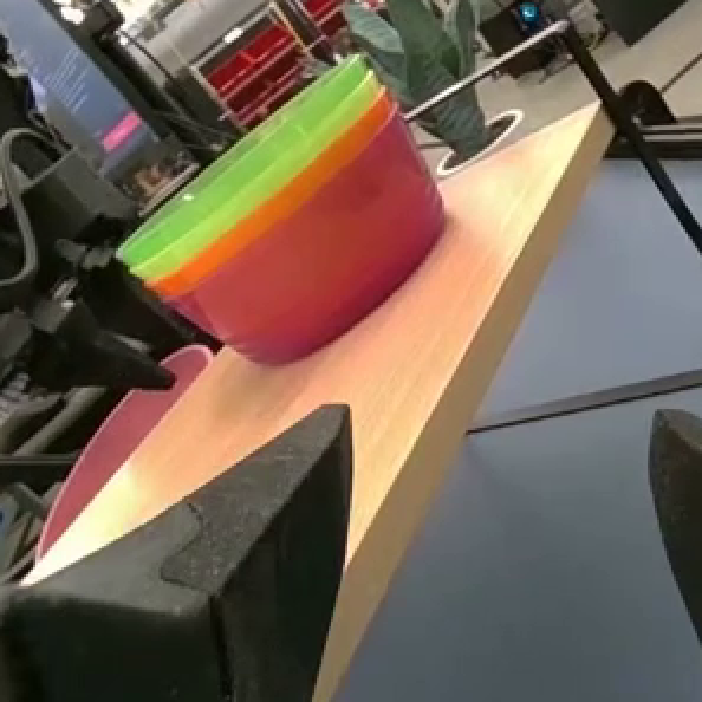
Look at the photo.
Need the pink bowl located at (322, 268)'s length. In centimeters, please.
9.6 cm.
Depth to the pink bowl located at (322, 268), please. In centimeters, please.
25.4 cm.
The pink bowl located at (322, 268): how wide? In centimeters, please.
4.3 cm.
